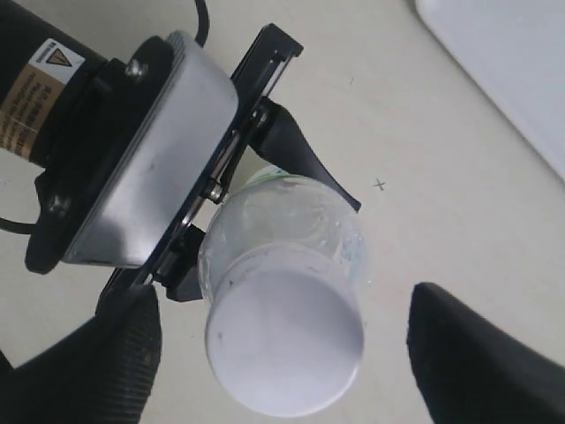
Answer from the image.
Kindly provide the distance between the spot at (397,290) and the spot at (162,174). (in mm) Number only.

252

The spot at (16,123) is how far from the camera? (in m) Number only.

0.172

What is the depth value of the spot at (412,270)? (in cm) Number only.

33.2

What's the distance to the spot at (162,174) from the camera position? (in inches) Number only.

5.0

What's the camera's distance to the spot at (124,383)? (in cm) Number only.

9.6

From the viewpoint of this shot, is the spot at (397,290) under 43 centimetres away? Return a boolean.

True

